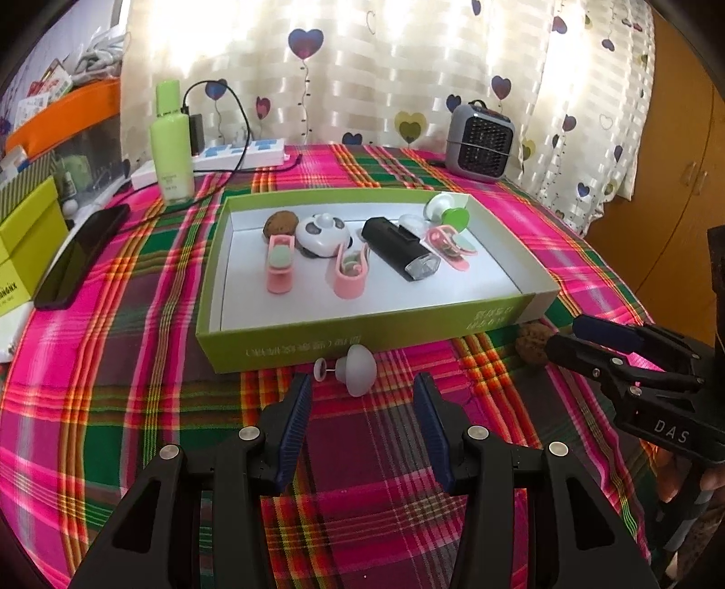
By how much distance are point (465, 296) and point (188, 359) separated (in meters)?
0.195

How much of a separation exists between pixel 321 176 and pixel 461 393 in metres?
0.309

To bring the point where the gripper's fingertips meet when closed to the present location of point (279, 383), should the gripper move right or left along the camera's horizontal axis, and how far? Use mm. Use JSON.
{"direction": "left", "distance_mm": 43}

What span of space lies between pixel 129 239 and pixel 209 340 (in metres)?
0.211

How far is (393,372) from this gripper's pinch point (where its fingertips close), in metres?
0.029

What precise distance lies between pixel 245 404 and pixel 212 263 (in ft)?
0.283

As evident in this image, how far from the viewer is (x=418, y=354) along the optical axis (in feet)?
0.535

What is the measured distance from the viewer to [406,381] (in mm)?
150

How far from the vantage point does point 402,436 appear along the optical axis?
0.128 m

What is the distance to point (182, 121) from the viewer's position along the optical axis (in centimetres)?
20.6

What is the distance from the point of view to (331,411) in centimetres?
13.3

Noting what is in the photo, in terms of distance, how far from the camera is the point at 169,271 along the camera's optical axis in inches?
7.36

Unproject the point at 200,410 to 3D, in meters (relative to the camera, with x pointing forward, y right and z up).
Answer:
(0.121, -0.084, -0.053)

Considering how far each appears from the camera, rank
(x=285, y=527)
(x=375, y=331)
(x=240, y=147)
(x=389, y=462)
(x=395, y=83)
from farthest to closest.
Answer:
(x=395, y=83) → (x=240, y=147) → (x=375, y=331) → (x=389, y=462) → (x=285, y=527)

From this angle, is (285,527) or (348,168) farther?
(348,168)

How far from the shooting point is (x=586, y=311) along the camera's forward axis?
8.48 inches

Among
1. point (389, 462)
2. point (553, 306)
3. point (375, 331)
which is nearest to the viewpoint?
point (389, 462)

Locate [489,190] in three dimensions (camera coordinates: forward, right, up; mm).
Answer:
(398, 209, 194)

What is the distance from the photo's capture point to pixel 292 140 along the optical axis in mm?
459

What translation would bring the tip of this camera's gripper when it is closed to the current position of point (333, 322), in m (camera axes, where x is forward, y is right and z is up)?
(-0.004, -0.013, 0.028)

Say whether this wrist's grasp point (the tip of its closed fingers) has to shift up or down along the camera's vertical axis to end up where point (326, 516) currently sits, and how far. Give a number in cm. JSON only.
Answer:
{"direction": "down", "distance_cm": 5.7}

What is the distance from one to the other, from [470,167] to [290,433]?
0.463m

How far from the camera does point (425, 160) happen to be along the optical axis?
0.453 meters

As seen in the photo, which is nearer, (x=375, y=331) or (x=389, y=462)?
(x=389, y=462)

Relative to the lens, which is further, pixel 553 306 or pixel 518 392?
pixel 553 306

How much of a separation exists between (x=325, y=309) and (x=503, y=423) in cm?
13.0

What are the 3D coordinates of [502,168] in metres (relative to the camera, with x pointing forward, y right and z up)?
(0.397, 0.243, 0.243)
